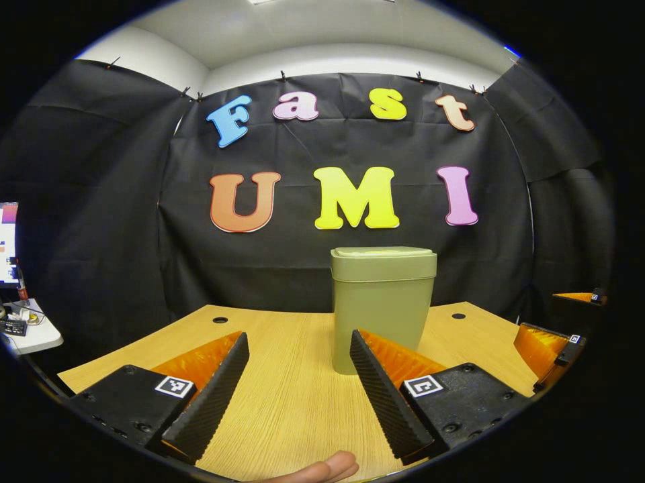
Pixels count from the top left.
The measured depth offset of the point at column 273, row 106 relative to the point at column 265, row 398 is 56.3cm.
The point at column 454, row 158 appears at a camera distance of 79.0cm.
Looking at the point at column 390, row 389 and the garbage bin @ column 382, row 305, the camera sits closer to the point at column 390, row 389.
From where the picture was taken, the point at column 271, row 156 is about 82.6cm away.
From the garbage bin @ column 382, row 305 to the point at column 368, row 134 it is 84.4cm.
